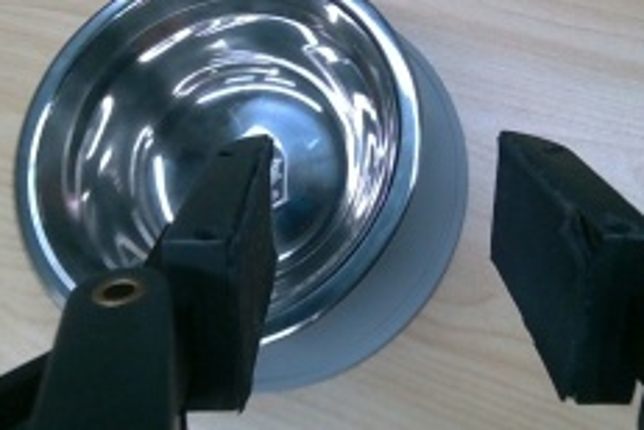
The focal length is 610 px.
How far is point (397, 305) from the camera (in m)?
0.213
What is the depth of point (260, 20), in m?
0.224
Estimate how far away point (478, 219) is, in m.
0.222
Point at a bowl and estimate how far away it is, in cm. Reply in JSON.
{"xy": [241, 48], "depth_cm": 23.3}
